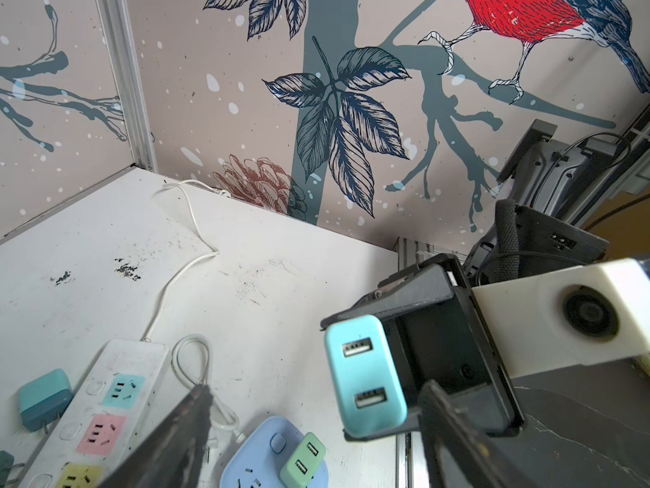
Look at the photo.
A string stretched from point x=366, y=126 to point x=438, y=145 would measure 5.9 inches.
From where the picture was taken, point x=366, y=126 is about 22.2 inches away.
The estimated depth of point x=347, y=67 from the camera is 19.9 inches.
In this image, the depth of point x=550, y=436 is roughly 16.8 inches.
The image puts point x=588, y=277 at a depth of 4.6 inches.
